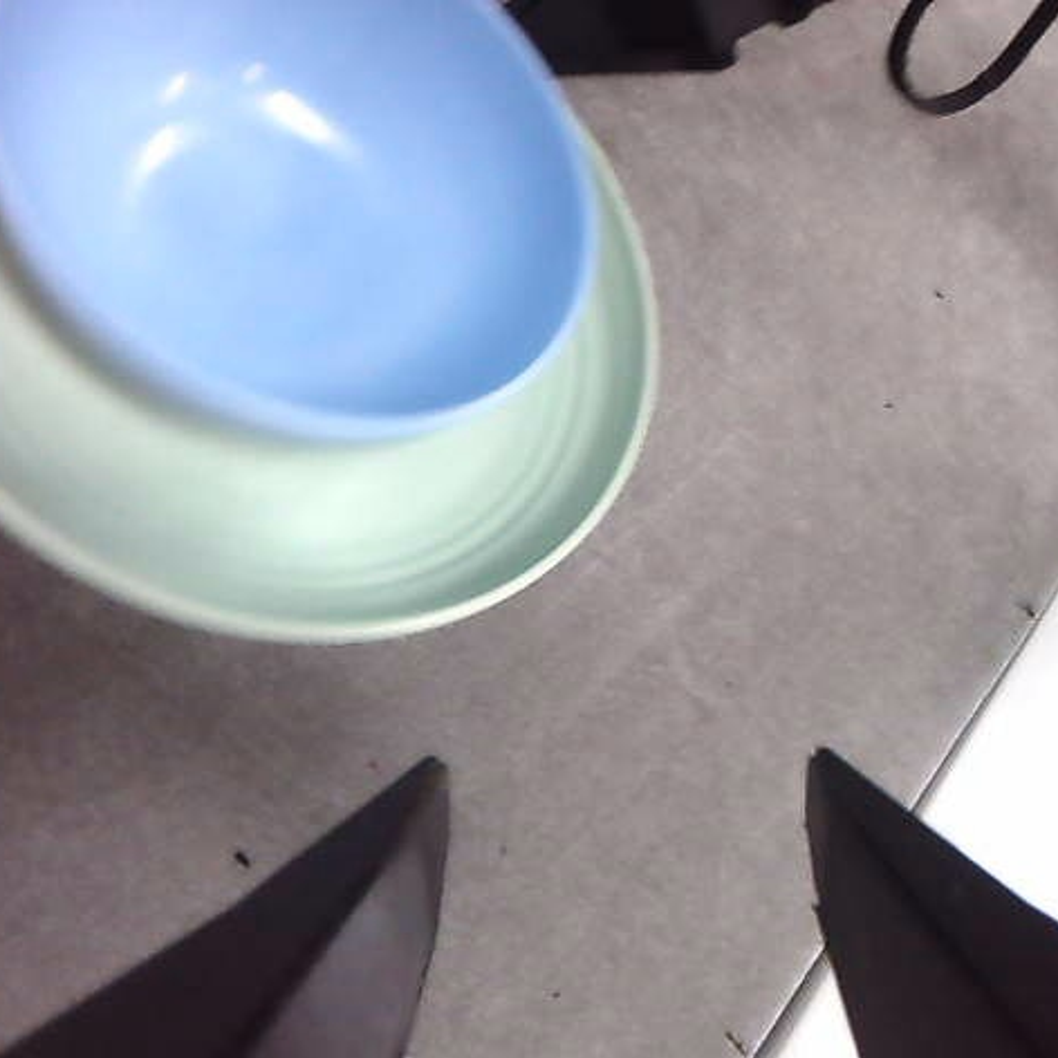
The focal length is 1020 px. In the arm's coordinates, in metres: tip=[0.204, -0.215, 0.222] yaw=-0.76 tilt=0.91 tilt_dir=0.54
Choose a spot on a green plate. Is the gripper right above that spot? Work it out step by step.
Green plate: at (238, 532)
Where the gripper would land: (407, 973)
Error right in the picture: about -0.062 m
Error up in the picture: about 0.097 m
Picture right, in the arm's axes = (cos(yaw), sin(yaw)) = (cos(-0.76), sin(-0.76)) = (0.725, -0.689)
Picture up, in the arm's axes = (-sin(yaw), cos(yaw)) = (0.689, 0.725)
Move = error right * picture right + error up * picture up = -0.062 * (0.725, -0.689) + 0.097 * (0.689, 0.725) = (0.022, 0.113) m
Goal = tip + move = (0.204, -0.215) + (0.022, 0.113) = (0.226, -0.102) m
Distance to move = sqrt(0.022^2 + 0.113^2) = 0.115 m
Lined up (within 0.02 m)? 0.115 >= 0.02, so no
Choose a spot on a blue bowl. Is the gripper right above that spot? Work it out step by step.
Blue bowl: at (312, 211)
Where the gripper would land: (407, 973)
Error right in the picture: about -0.057 m
Error up in the picture: about 0.183 m
Picture right, in the arm's axes = (cos(yaw), sin(yaw)) = (cos(-0.76), sin(-0.76)) = (0.725, -0.689)
Picture up, in the arm's axes = (-sin(yaw), cos(yaw)) = (0.689, 0.725)
Move = error right * picture right + error up * picture up = -0.057 * (0.725, -0.689) + 0.183 * (0.689, 0.725) = (0.085, 0.172) m
Goal = tip + move = (0.204, -0.215) + (0.085, 0.172) = (0.289, -0.043) m
Distance to move = sqrt(0.085^2 + 0.172^2) = 0.192 m
Lined up (within 0.02 m)? 0.192 >= 0.02, so no
